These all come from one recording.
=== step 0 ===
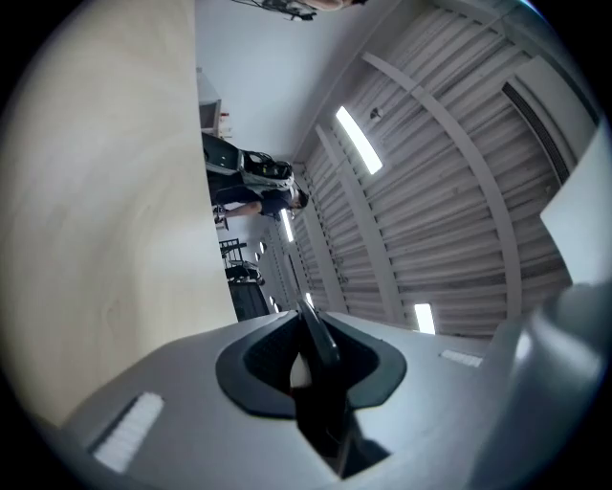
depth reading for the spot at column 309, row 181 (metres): 4.02
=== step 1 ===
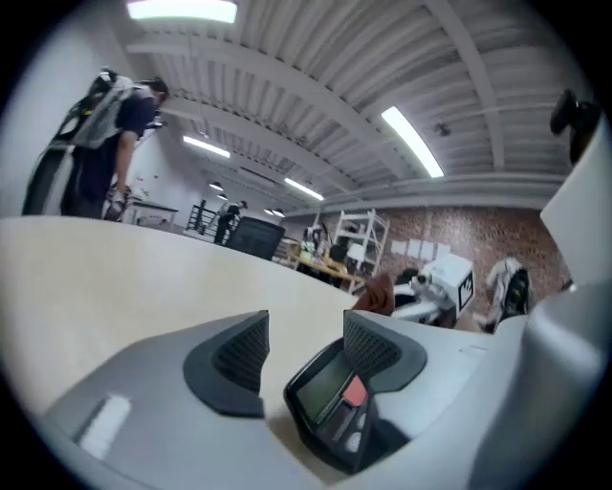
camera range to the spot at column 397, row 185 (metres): 2.54
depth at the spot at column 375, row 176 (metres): 3.21
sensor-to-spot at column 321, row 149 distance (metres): 2.96
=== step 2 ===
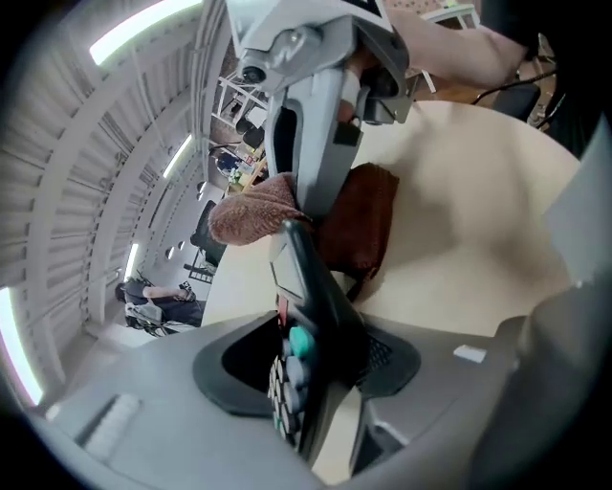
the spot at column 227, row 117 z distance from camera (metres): 2.21
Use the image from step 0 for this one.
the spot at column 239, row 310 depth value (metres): 1.09
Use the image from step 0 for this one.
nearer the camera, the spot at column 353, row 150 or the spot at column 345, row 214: spot at column 353, row 150
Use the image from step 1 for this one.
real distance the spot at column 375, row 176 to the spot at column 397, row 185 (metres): 0.83
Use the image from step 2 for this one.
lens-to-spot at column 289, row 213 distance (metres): 0.10
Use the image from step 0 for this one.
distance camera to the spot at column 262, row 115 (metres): 2.25
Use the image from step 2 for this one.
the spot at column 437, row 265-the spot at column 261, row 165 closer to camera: spot at column 437, row 265
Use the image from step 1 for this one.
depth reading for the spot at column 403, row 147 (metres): 2.00
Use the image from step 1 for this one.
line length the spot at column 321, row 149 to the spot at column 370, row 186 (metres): 1.71
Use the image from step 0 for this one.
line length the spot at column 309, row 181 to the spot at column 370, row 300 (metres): 3.51
